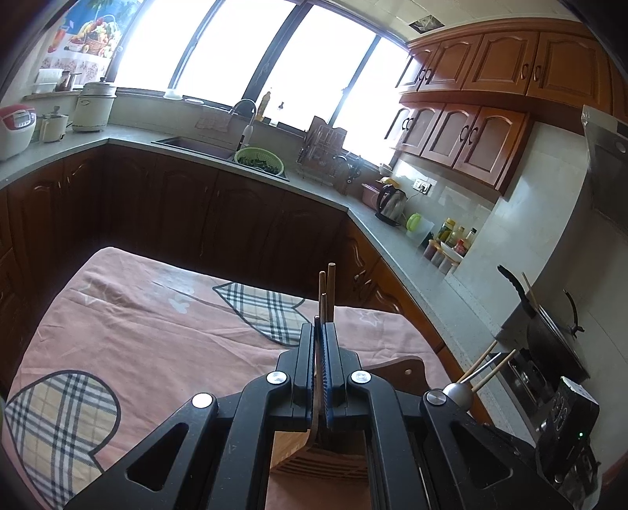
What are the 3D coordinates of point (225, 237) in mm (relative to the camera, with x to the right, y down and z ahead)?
(-483, -160, 1202)

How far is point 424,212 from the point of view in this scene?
4.892 ft

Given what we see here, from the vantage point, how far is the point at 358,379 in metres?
0.076

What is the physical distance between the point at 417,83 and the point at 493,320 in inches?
58.41

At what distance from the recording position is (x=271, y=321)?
1.239 ft

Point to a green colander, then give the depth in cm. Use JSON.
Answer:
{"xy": [258, 154], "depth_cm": 132.2}

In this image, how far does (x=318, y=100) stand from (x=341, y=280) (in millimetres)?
1387

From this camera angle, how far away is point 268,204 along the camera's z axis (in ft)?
3.813

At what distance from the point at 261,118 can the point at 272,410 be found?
170.3 cm

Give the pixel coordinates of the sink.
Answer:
[192, 146]

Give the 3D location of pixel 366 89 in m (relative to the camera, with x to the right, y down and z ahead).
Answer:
(0.394, -1.441, 1.525)

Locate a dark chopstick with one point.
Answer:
(316, 353)

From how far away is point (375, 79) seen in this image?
58.34 inches

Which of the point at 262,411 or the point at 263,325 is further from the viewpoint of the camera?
the point at 263,325

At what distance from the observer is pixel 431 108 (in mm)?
1163

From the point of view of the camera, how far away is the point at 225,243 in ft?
3.997

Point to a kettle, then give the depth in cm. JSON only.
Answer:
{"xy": [391, 202], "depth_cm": 137.3}

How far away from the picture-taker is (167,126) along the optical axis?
48.01 inches

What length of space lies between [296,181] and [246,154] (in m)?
0.362

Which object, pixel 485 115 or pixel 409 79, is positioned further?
pixel 409 79

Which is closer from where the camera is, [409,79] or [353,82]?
[409,79]

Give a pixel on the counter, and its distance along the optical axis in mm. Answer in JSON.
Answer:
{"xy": [397, 251], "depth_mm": 955}
